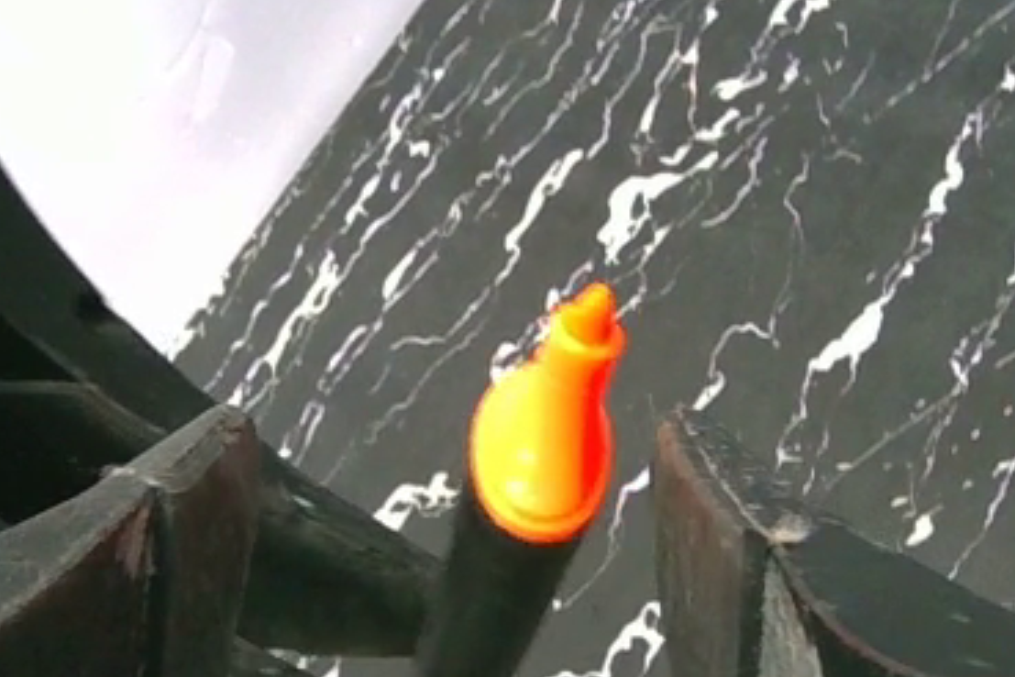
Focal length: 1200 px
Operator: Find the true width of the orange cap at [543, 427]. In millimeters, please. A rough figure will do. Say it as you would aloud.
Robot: Fourteen millimetres.
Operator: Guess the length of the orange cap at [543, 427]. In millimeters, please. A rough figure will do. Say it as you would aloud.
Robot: Twenty-six millimetres.
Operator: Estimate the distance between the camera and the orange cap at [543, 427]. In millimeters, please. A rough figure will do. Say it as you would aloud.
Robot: One hundred thirty-five millimetres.
